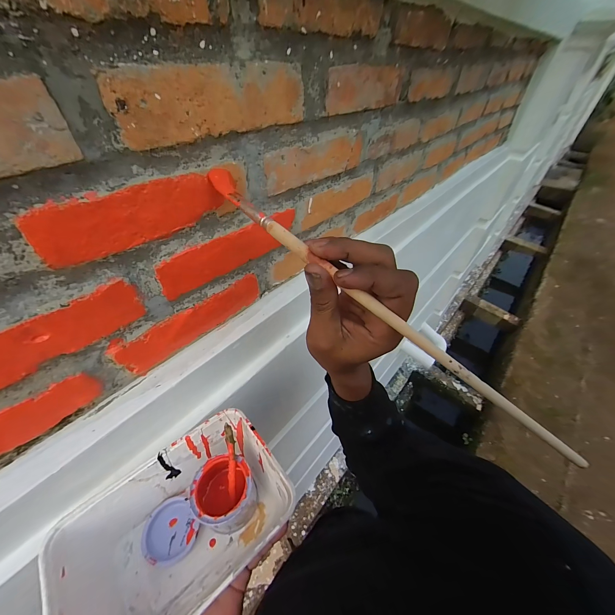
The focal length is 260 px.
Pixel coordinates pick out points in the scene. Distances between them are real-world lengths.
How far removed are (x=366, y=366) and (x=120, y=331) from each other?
0.25 meters

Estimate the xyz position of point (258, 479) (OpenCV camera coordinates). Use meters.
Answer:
(-0.056, 0.198, 0.298)

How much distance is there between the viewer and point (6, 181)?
139 mm

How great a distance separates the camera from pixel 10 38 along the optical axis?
120 millimetres

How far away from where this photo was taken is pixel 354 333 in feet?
0.68

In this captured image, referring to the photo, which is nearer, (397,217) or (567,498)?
(397,217)

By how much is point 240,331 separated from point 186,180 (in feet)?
0.57

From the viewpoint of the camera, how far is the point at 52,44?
130mm

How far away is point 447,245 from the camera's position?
100.6cm

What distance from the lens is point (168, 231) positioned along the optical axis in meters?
0.21

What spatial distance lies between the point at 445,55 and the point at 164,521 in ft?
2.30

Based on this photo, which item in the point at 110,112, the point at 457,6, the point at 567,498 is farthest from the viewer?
the point at 567,498

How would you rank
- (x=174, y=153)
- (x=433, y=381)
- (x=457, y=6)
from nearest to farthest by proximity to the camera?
(x=174, y=153) < (x=457, y=6) < (x=433, y=381)

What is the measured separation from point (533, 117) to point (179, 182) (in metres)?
1.28

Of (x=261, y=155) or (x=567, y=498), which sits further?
(x=567, y=498)

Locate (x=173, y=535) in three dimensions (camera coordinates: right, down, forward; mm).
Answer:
(-134, 230, 260)

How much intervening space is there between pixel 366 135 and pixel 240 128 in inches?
7.92

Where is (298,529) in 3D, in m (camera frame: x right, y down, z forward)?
(-0.042, 1.016, 1.182)

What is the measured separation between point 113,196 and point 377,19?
30.2 centimetres

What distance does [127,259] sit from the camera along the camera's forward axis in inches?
8.08

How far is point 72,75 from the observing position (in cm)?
13.9

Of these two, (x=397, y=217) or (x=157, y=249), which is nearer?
(x=157, y=249)

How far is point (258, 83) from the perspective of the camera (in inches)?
8.09
